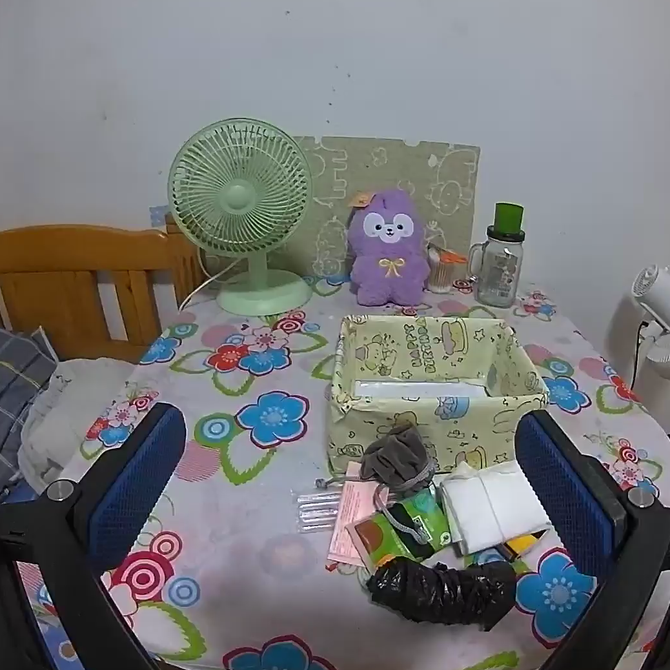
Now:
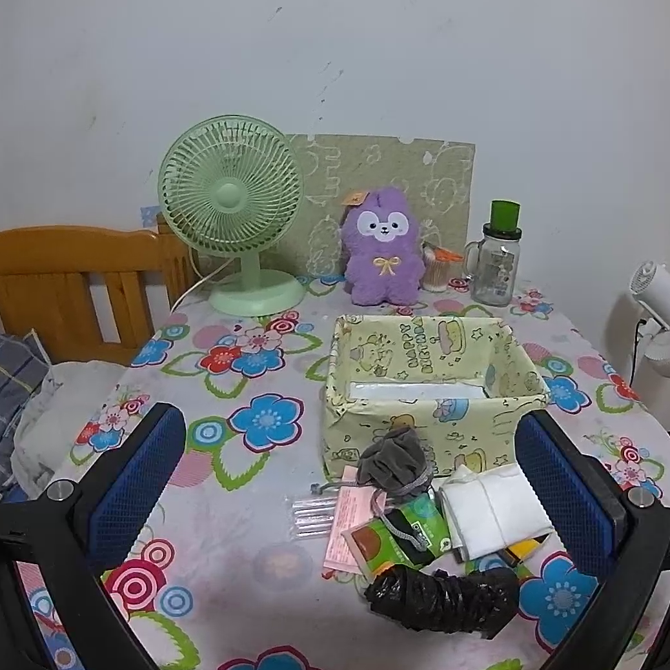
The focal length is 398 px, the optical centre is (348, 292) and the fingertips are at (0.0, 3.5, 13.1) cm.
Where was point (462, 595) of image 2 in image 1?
[460, 587]
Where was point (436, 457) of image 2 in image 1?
[437, 454]
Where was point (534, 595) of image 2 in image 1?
[531, 589]
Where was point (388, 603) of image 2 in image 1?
[390, 594]
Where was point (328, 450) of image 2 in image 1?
[333, 447]
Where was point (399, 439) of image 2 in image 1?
[402, 436]
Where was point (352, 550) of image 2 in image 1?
[355, 543]
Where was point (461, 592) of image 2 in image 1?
[460, 585]
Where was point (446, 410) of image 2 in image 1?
[448, 408]
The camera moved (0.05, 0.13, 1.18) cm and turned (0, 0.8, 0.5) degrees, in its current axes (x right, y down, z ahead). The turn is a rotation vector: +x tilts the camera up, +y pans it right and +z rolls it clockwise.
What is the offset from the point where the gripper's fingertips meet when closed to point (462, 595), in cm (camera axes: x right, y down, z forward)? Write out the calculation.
Same point in image 1: (460, 587)
Lens distortion: too large to triangulate
Depth by eye ~ 20.0 cm
Right of the camera ~ 7.6 cm
Down from the camera ~ 20.1 cm
From the fingertips = (right, down, depth) - fingertips = (7.6, 20.1, 20.0) - (0.0, 3.5, 13.1) = (7.6, 16.6, 6.9) cm
Is that point where the fingertips would close? no
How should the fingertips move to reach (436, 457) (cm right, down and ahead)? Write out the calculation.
Same point in image 1: (437, 454)
Lens distortion: too large to triangulate
Depth by eye ~ 32.2 cm
Right of the camera ~ 7.7 cm
Down from the camera ~ 14.5 cm
From the fingertips = (right, down, depth) - fingertips = (7.7, 14.5, 32.2) - (0.0, 3.5, 13.1) = (7.7, 11.0, 19.1) cm
Is that point where the fingertips would close? no
